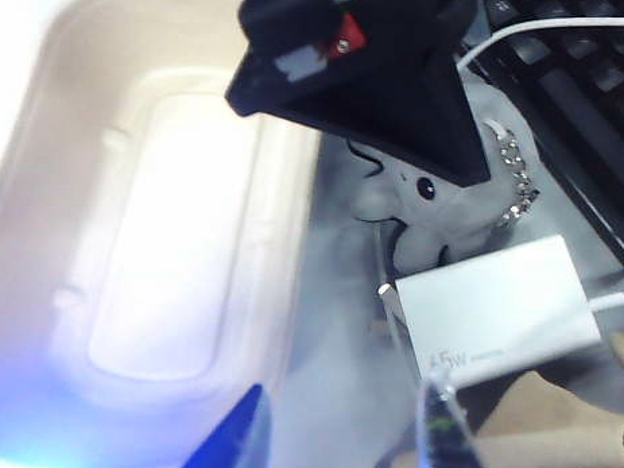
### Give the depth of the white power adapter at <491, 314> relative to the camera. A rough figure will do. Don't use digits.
nine inches

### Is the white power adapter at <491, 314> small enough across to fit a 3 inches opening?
yes

